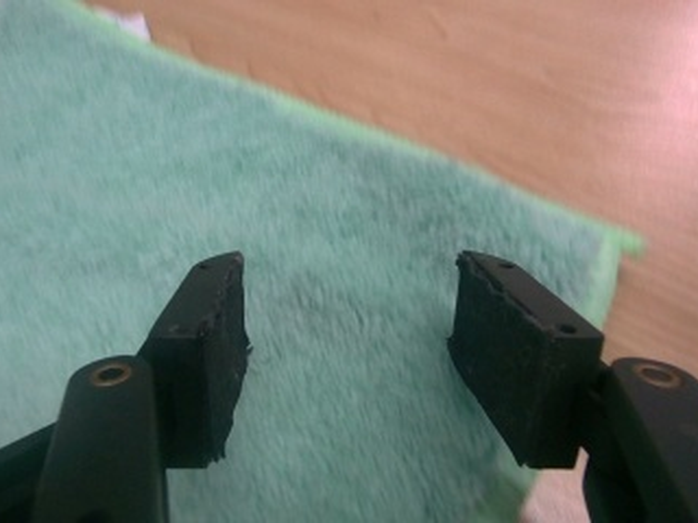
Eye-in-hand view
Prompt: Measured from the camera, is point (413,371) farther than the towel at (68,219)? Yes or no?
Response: no

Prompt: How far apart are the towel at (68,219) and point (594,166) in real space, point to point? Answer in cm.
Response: It's about 15.8 cm.

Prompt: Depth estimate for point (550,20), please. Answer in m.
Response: Point (550,20) sits about 0.184 m away.

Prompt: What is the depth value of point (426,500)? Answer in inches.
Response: It's roughly 3.9 in from the lens.

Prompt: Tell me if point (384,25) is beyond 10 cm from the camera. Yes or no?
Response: yes

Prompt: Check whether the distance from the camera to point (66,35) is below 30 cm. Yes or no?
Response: yes

